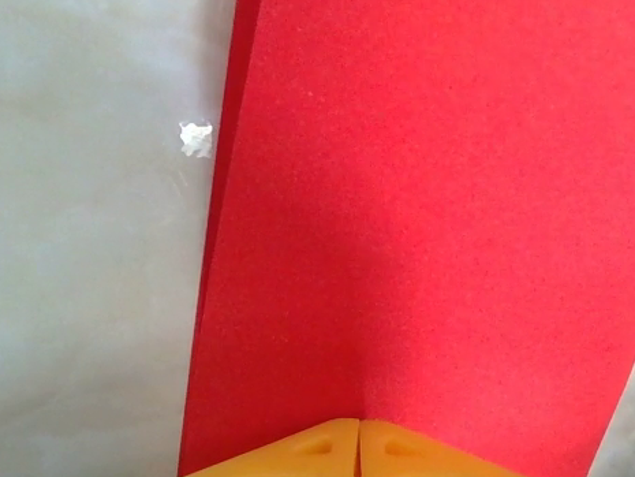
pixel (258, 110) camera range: 7.0 cm
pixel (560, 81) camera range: 8.8 cm
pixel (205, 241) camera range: 7.3 cm
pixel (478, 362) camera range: 9.8 cm
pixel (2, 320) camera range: 6.5 cm
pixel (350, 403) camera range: 8.9 cm
